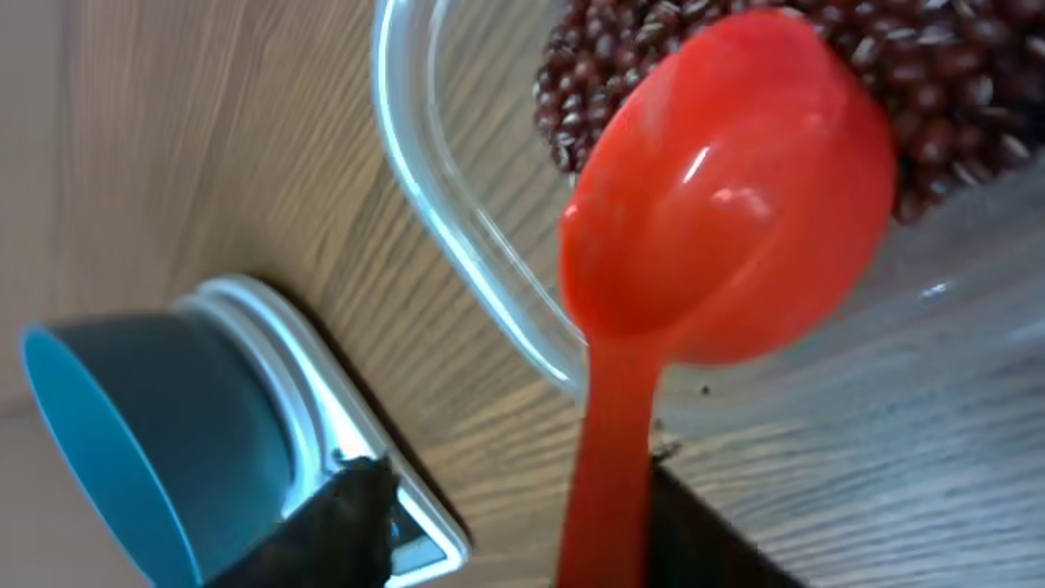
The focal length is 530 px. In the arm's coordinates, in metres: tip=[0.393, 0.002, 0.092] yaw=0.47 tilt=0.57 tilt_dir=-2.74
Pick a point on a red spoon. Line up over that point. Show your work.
Red spoon: at (735, 182)
Going straight down, the gripper lands at: (688, 298)
Gap right in the image ≈ 0.023 m
Gap up in the image ≈ 0.051 m
Image right, in the arm's axes = (cos(yaw), sin(yaw)) = (cos(0.47), sin(0.47)) = (0.892, 0.453)
Image up, in the arm's axes = (-sin(yaw), cos(yaw)) = (-0.453, 0.892)
Move = gap right · image right + gap up · image up = 0.023 · (0.892, 0.453) + 0.051 · (-0.453, 0.892) = (-0.003, 0.056) m
Target = tip + move = (0.393, 0.002) + (-0.003, 0.056) = (0.390, 0.058) m
Distance to move = √((-0.003)² + 0.056²) = 0.056 m
Already lined up (within 0.02 m)? 0.056 ≥ 0.02, so no
